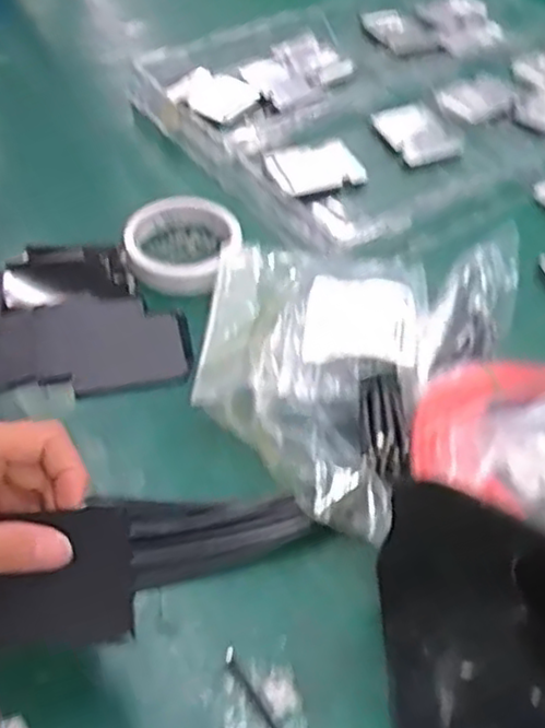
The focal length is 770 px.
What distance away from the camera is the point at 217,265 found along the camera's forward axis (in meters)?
0.59

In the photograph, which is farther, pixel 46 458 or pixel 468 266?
pixel 468 266

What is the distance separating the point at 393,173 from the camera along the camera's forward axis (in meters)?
0.72

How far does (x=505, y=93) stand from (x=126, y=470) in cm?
54.8

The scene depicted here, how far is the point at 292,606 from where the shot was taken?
1.408 ft

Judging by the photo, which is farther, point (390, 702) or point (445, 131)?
point (445, 131)

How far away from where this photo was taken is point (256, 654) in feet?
1.36

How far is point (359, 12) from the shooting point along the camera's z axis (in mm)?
859

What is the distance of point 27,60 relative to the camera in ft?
2.93

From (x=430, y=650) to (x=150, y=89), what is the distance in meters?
0.56

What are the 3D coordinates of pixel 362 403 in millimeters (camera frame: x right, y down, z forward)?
(55, 24, 478)

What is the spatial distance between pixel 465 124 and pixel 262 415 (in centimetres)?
41.4

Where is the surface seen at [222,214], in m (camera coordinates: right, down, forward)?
(-0.042, -0.124, 0.630)

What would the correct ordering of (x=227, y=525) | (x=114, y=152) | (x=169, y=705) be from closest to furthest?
(x=169, y=705) → (x=227, y=525) → (x=114, y=152)

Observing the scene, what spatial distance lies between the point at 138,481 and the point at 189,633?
0.11 metres

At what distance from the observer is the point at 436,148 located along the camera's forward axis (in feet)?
2.32

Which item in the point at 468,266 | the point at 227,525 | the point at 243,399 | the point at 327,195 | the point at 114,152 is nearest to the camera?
the point at 227,525

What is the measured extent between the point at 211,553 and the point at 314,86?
1.731ft

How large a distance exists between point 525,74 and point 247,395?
1.724 ft

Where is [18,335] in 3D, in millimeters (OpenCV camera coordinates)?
(-186, -21, 554)

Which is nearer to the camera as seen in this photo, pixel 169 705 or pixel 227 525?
pixel 169 705

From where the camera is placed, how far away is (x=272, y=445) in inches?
19.09

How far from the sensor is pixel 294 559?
0.44m
